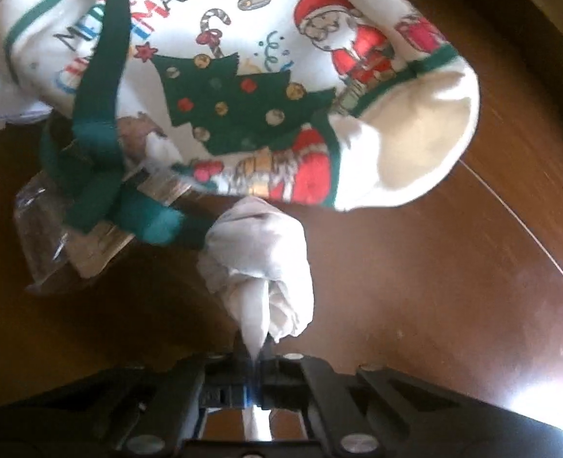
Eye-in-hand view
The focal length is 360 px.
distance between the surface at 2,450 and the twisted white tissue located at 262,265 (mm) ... 88
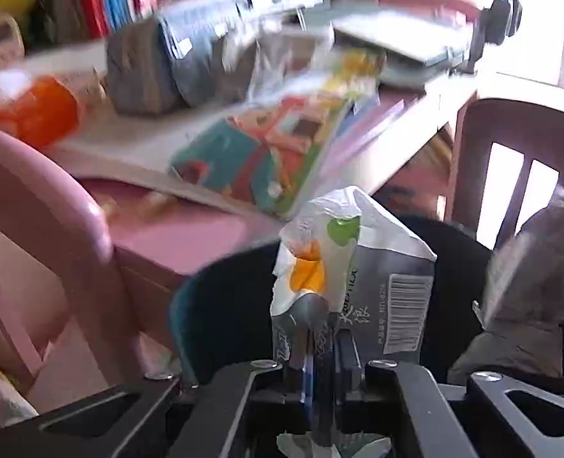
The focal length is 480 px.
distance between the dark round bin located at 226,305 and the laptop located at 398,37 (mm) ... 553
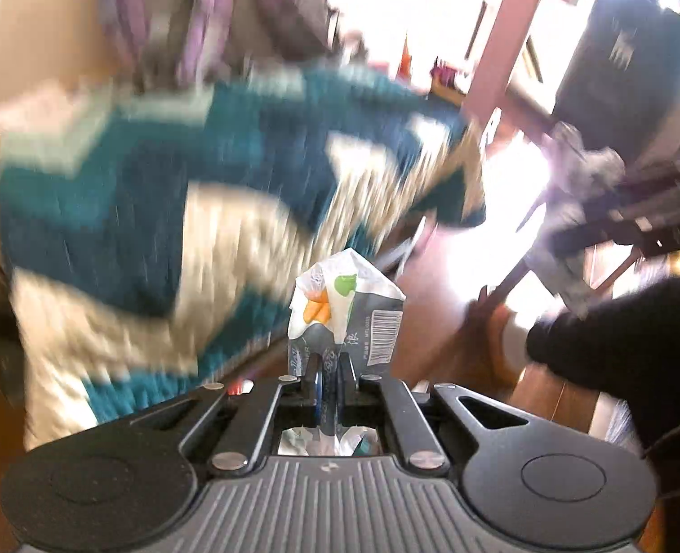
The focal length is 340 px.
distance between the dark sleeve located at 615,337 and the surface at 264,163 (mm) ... 468
